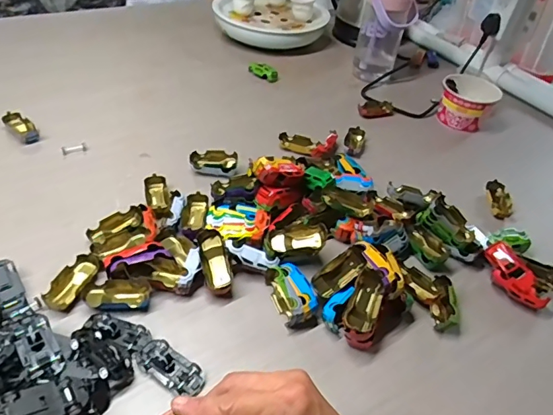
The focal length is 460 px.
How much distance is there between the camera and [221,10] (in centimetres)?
94.4

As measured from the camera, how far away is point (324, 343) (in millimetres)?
453

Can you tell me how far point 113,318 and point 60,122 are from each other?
363 mm

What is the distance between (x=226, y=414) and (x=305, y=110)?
23.60 inches

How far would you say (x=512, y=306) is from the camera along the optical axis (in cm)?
50.6

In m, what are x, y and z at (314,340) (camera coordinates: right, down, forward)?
(0.038, 0.133, 0.455)

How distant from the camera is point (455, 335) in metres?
0.478

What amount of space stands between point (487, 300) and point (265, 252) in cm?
25.5

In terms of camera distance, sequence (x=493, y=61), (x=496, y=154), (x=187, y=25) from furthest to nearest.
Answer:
1. (x=187, y=25)
2. (x=493, y=61)
3. (x=496, y=154)

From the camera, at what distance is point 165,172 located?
0.623 metres

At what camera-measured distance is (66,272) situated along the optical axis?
0.471 meters

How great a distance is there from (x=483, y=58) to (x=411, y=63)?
0.451 feet

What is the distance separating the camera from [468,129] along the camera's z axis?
76.8cm

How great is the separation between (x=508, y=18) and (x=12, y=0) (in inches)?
73.07

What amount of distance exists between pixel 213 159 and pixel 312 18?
0.516 m

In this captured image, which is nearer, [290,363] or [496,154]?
[290,363]

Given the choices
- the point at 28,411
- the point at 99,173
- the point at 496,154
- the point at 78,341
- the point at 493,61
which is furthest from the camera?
the point at 493,61

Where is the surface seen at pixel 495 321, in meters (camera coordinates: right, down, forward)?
(0.236, 0.123, 0.491)

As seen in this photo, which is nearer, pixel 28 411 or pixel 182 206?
pixel 28 411

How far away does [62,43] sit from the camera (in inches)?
35.59

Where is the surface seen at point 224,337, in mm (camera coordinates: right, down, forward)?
(-51, 128, 449)

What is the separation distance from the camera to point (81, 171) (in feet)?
2.010

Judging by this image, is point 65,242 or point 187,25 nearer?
point 65,242
